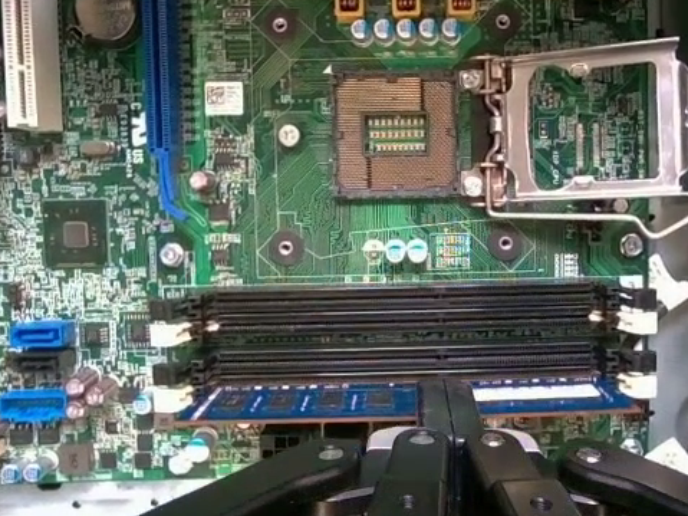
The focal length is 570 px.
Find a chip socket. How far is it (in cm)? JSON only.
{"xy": [395, 138], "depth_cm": 19.2}
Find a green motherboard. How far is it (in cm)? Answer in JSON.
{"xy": [290, 196], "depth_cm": 19.4}
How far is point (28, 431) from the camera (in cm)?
19.5
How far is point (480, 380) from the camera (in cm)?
19.0
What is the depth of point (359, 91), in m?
0.192
